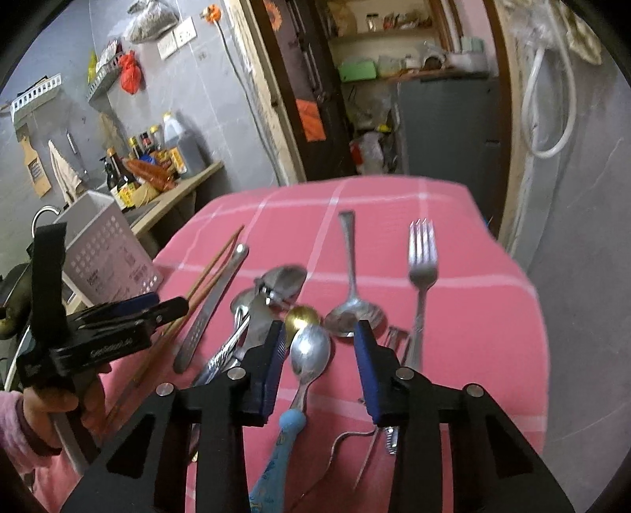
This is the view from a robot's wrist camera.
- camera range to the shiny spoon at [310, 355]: 147 mm
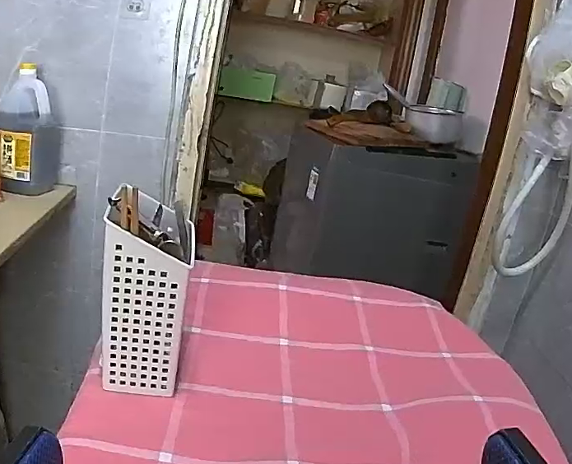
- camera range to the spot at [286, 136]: 2296 mm
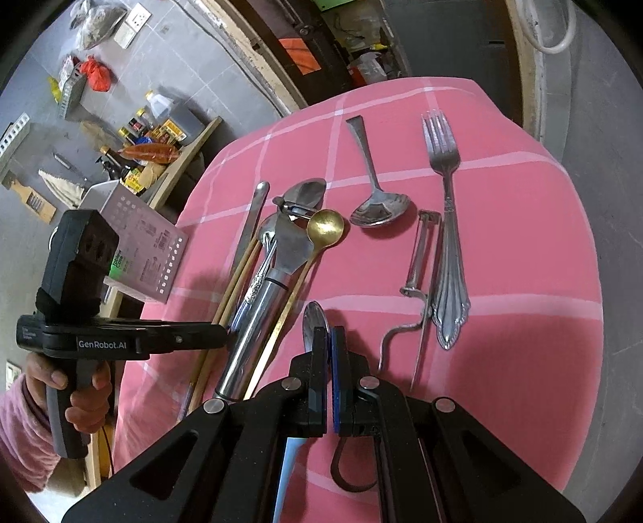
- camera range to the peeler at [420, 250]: 130 mm
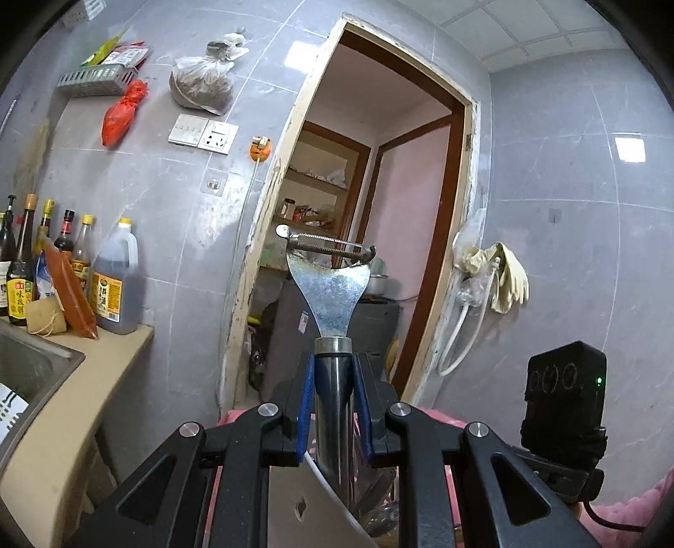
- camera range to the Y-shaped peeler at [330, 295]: 138 mm
